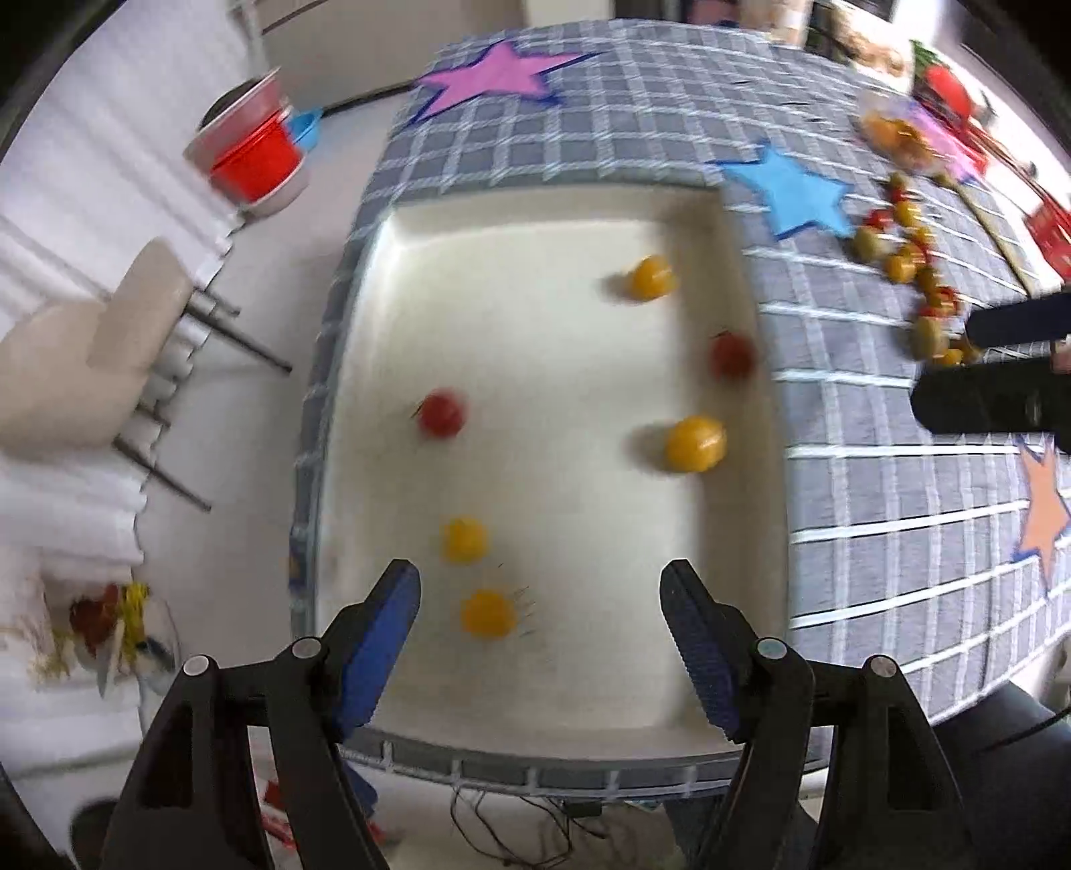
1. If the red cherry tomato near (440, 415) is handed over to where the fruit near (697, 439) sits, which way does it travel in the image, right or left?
right
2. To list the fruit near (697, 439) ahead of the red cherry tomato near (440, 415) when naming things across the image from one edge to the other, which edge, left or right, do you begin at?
right
